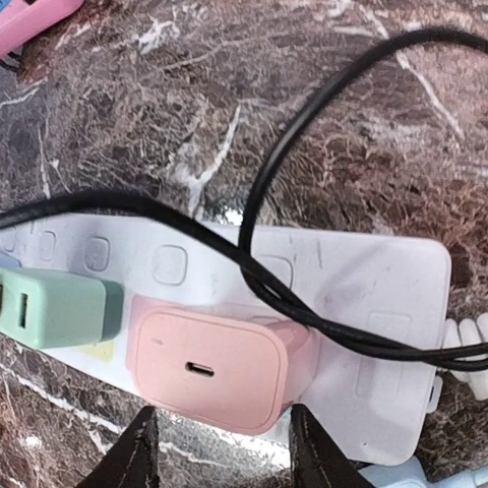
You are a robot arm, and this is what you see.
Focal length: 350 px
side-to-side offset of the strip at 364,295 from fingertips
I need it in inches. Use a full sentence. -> Lining my fingers up with the strip at 364,295 takes a sideways move of 1.7 inches right.
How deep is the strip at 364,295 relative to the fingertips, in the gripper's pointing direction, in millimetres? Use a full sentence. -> The approach-axis offset between the TCP and the strip at 364,295 is 24 millimetres.
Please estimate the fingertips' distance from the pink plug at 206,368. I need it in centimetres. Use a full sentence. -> The distance from the fingertips to the pink plug at 206,368 is 2.3 centimetres.
